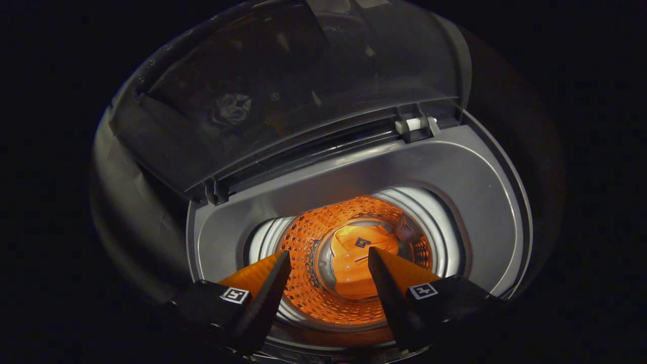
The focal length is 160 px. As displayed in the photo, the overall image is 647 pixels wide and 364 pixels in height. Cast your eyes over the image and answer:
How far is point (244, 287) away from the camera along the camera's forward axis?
2.97 inches

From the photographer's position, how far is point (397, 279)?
0.284 feet

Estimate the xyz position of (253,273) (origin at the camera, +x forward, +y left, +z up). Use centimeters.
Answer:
(9.9, 5.8, -8.0)

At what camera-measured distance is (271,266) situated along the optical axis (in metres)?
0.116

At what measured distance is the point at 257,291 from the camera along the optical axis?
0.244ft

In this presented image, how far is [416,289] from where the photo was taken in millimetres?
64

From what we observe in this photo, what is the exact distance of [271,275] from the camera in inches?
3.93

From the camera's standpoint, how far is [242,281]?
0.083 metres

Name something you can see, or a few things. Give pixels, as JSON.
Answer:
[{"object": "drum", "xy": [309, 242]}, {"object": "washer", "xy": [469, 202]}, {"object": "raised lid", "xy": [283, 91]}, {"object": "garment", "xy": [354, 263]}]

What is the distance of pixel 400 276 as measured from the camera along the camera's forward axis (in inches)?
3.55

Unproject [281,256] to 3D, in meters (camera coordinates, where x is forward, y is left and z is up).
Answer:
(0.141, 0.045, -0.080)
